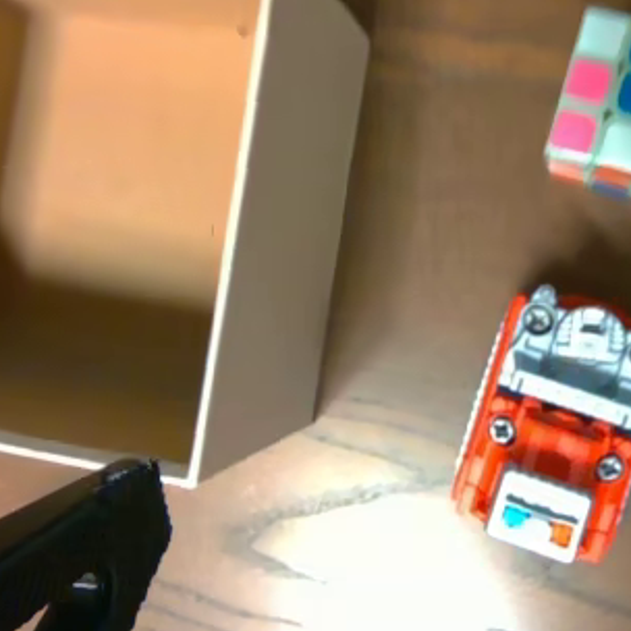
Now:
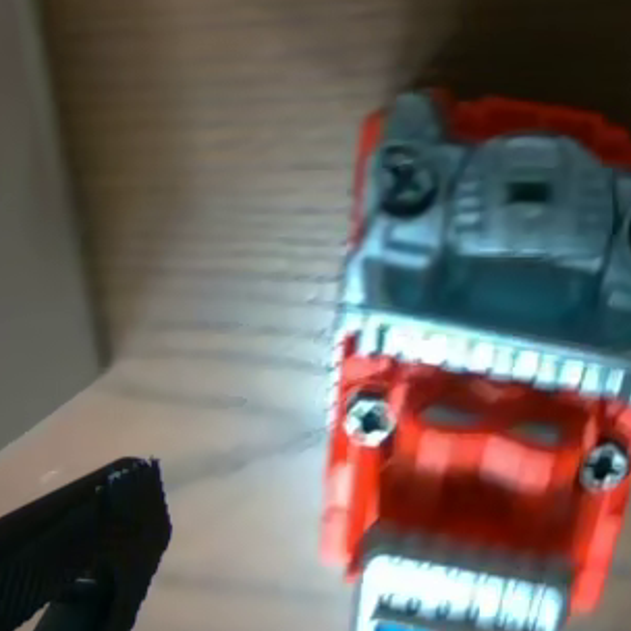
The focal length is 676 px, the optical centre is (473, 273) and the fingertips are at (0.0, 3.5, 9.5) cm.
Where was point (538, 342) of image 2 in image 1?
[588, 394]
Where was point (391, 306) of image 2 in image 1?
[525, 370]
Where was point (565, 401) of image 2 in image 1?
[596, 425]
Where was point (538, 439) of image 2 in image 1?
[583, 438]
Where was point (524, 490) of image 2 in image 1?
[575, 460]
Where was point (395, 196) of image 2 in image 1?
[532, 326]
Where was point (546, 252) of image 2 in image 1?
[594, 358]
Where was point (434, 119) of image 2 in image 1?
[555, 296]
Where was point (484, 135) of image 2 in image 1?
[574, 306]
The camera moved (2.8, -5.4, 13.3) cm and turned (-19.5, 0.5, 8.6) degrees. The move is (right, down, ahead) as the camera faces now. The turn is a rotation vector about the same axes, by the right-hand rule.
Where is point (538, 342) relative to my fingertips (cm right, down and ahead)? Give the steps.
In image 1: (588, 394)
Lens distortion: small
With the camera's turn undone = (588, 394) rotated by (19.5, -0.5, -8.6) degrees = (582, 144)
Parallax in y = 144 - 342 = -198 px
Pixels from centre = 144 - 273 = -129 px
Depth = (focal length * move down - pixels from centre * move ahead) / parallax = (676 * (-5.4) - (-129) * 13.3) / (-198) = (-3650.4 - (-1715.7)) / (-198) = -1934.7 / (-198) = 9.8 cm
Right of the camera = (x - centre x) * depth / focal length = (538 - 473) * 9.8 / 676 = 0.9 cm
Down from the camera = (y - centre y) * depth / focal length = (342 - 273) * 9.8 / 676 = 1.0 cm
From the fingertips = (right, down, depth) - fingertips = (0.9, 1.0, 9.8) - (0.0, 3.5, 9.5) = (0.9, -2.5, 0.3) cm
If I closed now, would that point be between the fingertips? no
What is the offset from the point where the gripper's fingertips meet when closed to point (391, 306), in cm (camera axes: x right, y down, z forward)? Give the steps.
In image 1: (525, 370)
Lens distortion: small
With the camera's turn undone = (525, 370) rotated by (19.5, -0.5, -8.6) degrees = (516, 130)
Parallax in y = 130 - 306 = -176 px
Pixels from centre = 130 - 273 = -143 px
Depth = (focal length * move down - pixels from centre * move ahead) / parallax = (676 * (-5.4) - (-143) * 13.3) / (-176) = (-3650.4 - (-1901.9)) / (-176) = -1748.5 / (-176) = 9.9 cm
Right of the camera = (x - centre x) * depth / focal length = (391 - 473) * 9.9 / 676 = -1.2 cm
Down from the camera = (y - centre y) * depth / focal length = (306 - 273) * 9.9 / 676 = 0.5 cm
From the fingertips = (right, down, depth) - fingertips = (-1.2, 0.5, 9.9) - (0.0, 3.5, 9.5) = (-1.2, -3.0, 0.4) cm
If I closed now, would that point be between the fingertips? no
